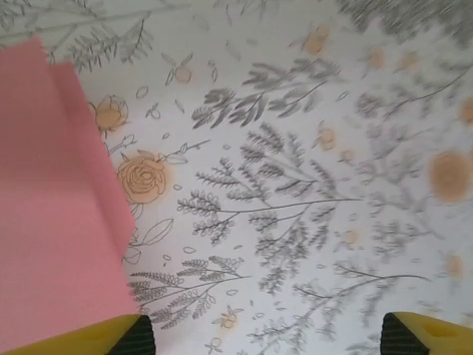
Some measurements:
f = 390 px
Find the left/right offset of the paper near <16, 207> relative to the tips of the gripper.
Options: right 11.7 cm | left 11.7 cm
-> left 11.7 cm
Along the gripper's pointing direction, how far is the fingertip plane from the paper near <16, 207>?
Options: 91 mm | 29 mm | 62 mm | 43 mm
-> 91 mm
